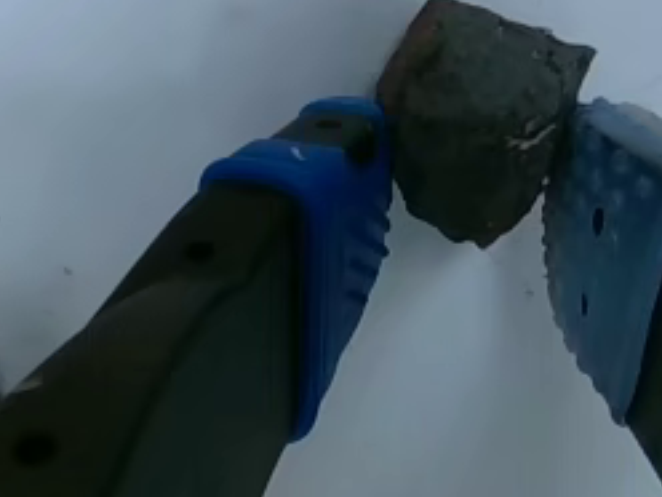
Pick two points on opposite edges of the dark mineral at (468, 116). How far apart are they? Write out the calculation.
Actual span ≈ 2.6 cm
Edge pixels: (431, 221), (503, 20)
Span in pixels = √((503 − 431)² + (221 − 20)²) = 214 px
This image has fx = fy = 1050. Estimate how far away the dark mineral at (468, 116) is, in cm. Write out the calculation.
Distance from the camera = focal length × actual span ÷ span in pixels = 1050 × 2.6 ÷ 214 = 12.8 cm
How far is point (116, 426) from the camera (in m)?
0.077
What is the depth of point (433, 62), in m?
0.119
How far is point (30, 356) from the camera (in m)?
0.126
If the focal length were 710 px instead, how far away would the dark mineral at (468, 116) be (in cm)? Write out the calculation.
Distance from the camera = focal length × actual span ÷ span in pixels = 710 × 2.6 ÷ 214 = 8.6 cm
